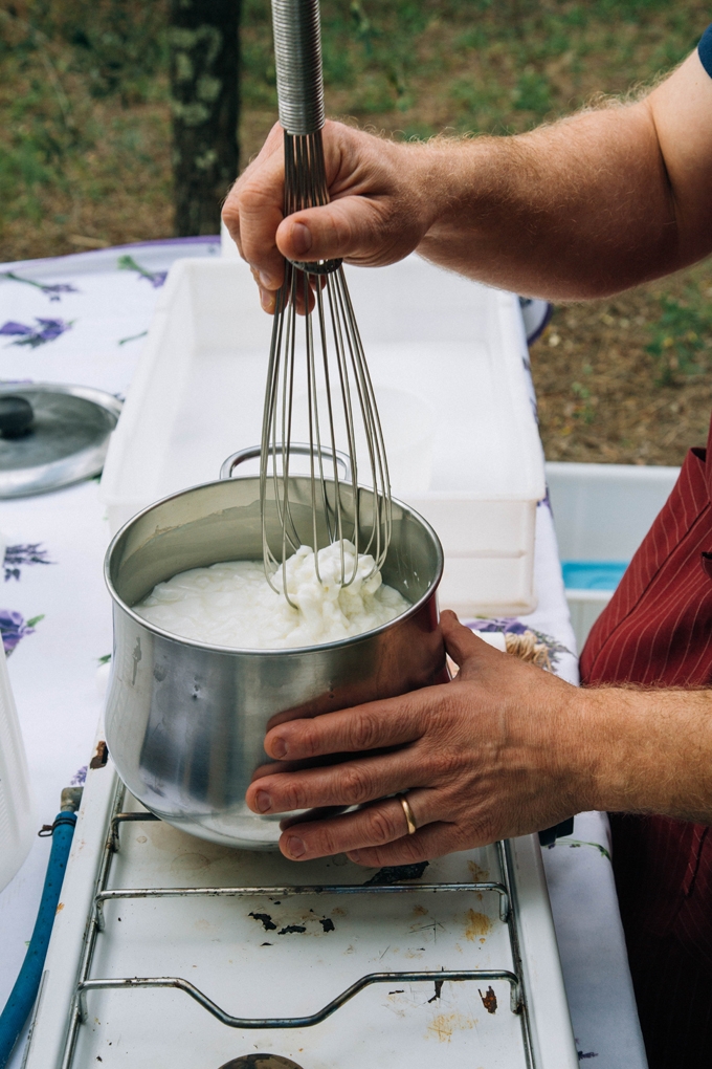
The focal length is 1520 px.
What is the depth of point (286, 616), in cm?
94.2
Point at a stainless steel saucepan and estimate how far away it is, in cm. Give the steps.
Pixel: (242, 690)
Endpoints: (124, 780), (393, 503)
Span in pixels = √((393 - 124)² + (780 - 503)²) = 386 px
True span ≈ 22.2 cm
Depth = focal length · true span / span in pixels = 1520 · 22.2 / 386 = 87.4 cm
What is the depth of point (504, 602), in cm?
122.1
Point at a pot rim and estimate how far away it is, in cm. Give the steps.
Pixel: (258, 649)
Endpoints: (104, 579), (430, 594)
Span in pixels = √((430 - 104)² + (594 - 579)²) = 326 px
True span ≈ 18.1 cm
Depth = focal length · true span / span in pixels = 1520 · 18.1 / 326 = 84.4 cm
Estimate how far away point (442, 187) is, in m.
1.16
